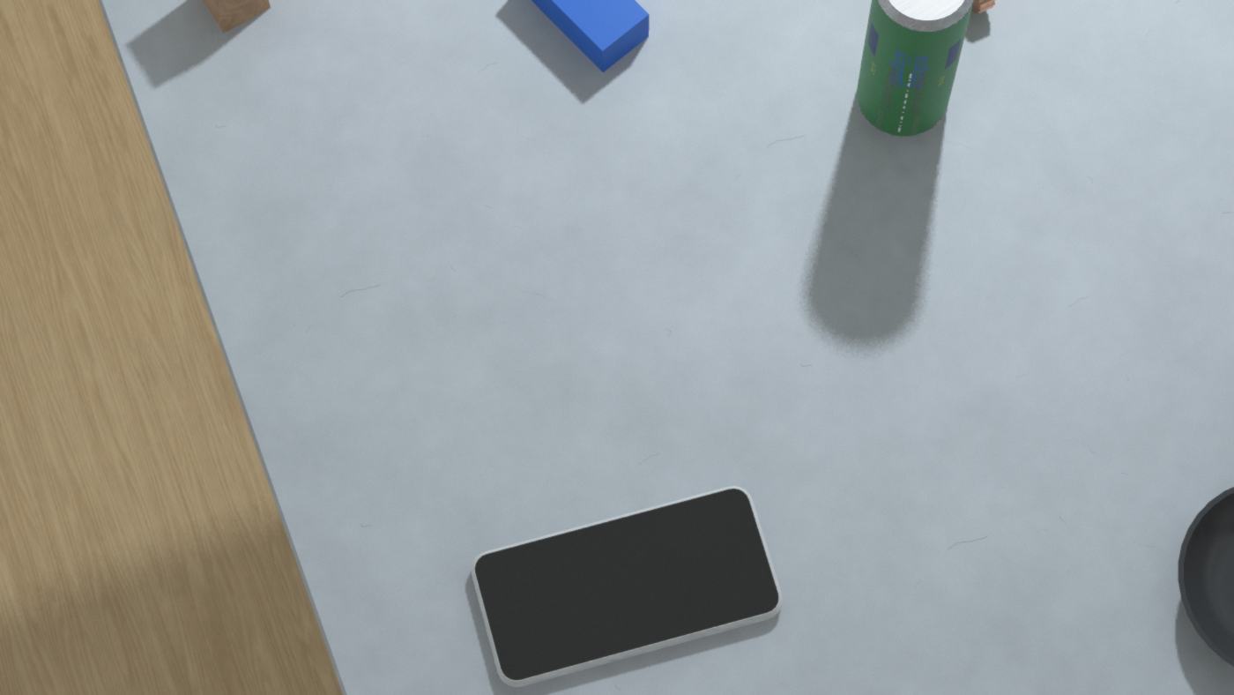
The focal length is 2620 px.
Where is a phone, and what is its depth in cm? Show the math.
Location: (626, 586)
Endpoints: (485, 624), (767, 547)
Apparent size = sqrt((767 - 485)**2 + (624 - 547)**2) = 292 px
True size ~ 15.5 cm
Distance = focal length * true size / apparent size = 2620 * 15.5 / 292 = 139.1 cm
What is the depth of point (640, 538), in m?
1.403
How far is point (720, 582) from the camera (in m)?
1.394
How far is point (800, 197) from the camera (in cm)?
148.6
